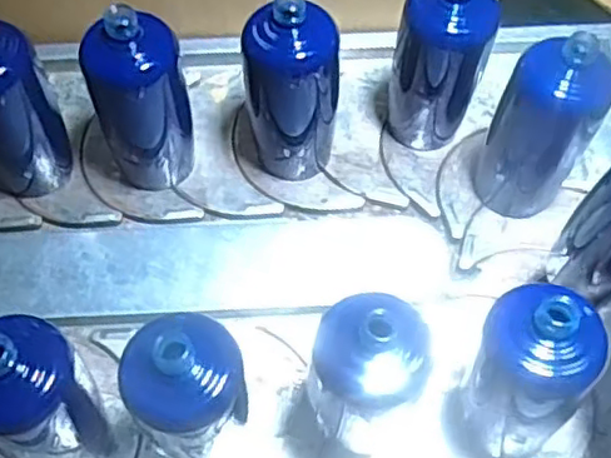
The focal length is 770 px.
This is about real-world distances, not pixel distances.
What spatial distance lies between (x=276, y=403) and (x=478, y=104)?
38.4 centimetres

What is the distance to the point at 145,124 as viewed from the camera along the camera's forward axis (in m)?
0.691

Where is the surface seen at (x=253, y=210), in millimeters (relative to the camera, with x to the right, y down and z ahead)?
(-50, -17, 746)

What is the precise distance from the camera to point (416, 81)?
714mm

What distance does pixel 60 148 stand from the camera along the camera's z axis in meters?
0.739

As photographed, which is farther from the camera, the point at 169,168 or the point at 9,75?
the point at 169,168

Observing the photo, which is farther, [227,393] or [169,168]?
[169,168]

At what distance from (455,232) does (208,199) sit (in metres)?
0.239

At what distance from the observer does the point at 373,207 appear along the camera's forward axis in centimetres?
74.6

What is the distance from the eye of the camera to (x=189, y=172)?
2.489 ft

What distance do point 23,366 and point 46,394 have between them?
0.024 metres

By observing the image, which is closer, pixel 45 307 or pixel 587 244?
pixel 587 244

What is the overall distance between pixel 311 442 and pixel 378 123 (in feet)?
1.098

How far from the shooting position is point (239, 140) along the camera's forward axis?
780mm

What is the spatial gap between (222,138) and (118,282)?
0.613 ft

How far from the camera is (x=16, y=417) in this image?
1.578 feet

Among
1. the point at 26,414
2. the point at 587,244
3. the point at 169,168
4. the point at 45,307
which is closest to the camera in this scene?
the point at 26,414

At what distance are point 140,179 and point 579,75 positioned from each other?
15.93 inches

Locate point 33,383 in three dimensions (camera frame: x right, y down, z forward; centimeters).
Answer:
(-17.3, 9.8, 48.2)

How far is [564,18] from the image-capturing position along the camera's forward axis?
85.4cm

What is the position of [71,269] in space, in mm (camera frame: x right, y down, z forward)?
(-210, 37, 689)

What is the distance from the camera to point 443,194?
0.745 metres

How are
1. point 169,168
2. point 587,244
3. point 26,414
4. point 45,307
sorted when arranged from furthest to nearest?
1. point 169,168
2. point 45,307
3. point 587,244
4. point 26,414
